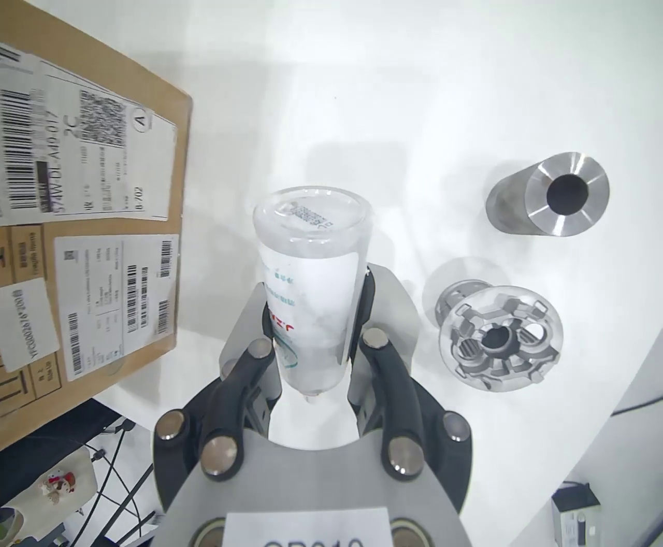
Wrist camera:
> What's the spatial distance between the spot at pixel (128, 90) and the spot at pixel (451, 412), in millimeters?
236 mm
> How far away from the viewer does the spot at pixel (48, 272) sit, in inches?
5.3 in
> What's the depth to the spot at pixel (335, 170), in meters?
0.179 m
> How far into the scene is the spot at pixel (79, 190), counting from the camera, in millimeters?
140 mm
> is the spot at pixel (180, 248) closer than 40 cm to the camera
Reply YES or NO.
YES
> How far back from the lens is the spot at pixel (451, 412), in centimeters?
7.0 cm
